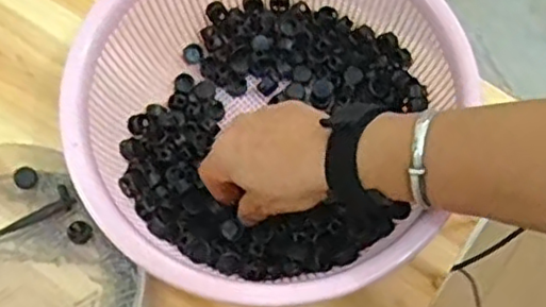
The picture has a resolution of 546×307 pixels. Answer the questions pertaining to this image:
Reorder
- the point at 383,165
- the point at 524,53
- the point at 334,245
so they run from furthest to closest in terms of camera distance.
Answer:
the point at 524,53, the point at 334,245, the point at 383,165

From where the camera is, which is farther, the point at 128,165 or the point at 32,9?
the point at 32,9

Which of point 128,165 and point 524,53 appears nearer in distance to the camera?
point 128,165

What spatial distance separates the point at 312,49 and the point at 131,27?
0.482 feet

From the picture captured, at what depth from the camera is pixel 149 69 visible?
0.582 m

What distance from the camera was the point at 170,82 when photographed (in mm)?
586

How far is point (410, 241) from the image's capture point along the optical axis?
45.4cm

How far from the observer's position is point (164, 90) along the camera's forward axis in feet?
1.908

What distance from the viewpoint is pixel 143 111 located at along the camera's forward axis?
57.0 centimetres

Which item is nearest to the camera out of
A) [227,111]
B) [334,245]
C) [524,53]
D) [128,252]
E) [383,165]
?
[383,165]

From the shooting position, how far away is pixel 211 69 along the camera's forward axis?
59.5cm

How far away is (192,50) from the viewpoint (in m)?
0.594

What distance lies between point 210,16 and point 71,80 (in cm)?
14.3

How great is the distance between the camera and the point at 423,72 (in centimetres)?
55.4

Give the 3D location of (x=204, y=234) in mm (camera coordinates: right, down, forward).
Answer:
(-49, 58, 524)

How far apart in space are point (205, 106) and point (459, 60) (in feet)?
0.682

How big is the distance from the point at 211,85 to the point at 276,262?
6.51 inches

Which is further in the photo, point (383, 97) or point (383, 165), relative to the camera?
point (383, 97)

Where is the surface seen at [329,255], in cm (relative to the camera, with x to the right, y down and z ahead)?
(4.2, 7.5, 52.8)

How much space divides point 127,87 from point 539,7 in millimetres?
1199

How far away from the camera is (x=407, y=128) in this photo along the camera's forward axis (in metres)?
0.407

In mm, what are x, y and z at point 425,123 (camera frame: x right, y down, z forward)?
(86, -17, 399)

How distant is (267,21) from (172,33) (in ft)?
0.257
